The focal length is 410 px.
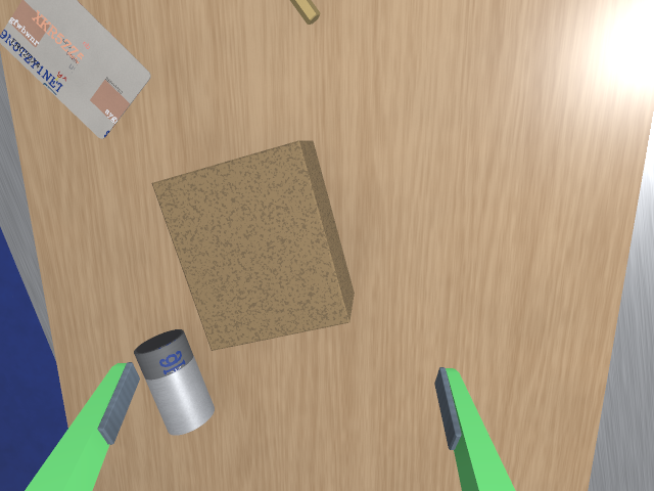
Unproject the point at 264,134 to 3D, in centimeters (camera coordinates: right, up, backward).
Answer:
(-3.8, 6.7, -25.2)

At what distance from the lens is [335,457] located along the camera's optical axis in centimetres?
30.1

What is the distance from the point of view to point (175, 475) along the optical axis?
12.70 inches

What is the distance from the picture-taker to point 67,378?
0.313 m

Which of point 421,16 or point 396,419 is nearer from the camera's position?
point 421,16

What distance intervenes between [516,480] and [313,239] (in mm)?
229

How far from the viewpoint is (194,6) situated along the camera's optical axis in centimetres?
23.9

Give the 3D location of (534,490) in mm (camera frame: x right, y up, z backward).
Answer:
(145, -170, -288)

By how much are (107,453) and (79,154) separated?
0.752 feet

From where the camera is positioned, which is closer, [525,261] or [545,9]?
[545,9]

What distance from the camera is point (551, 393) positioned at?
27.0 cm

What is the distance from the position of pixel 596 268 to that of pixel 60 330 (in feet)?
1.191

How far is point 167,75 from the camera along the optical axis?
250 millimetres

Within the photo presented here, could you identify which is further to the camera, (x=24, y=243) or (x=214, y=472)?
(x=214, y=472)

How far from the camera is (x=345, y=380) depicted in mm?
285

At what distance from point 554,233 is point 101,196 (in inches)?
11.27

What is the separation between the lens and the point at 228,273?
8.85 inches
